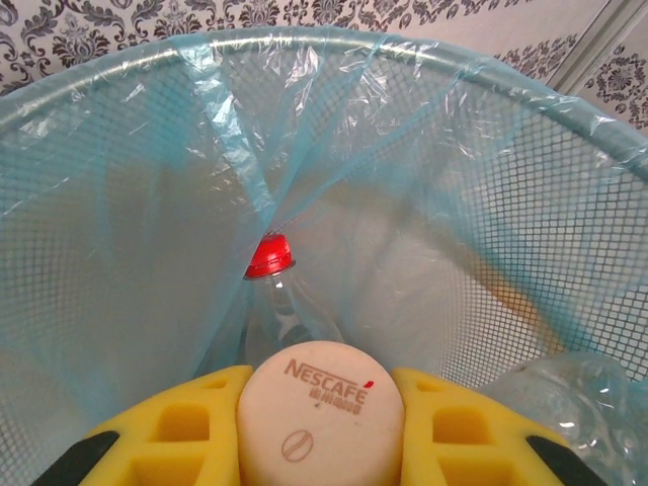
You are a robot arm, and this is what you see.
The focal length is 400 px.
deeper object, pixel (x=107, y=47) vs pixel (x=320, y=49):
pixel (x=107, y=47)
more distant of the bin @ (x=304, y=41) / pixel (x=61, y=86):
the bin @ (x=304, y=41)
pixel (x=524, y=334) / the bin @ (x=304, y=41) distance:
0.172m
relative depth pixel (x=488, y=234) wrt pixel (x=590, y=229):
0.033m
pixel (x=490, y=248) distance to camera:
0.193m
range to pixel (x=524, y=334):
0.199m
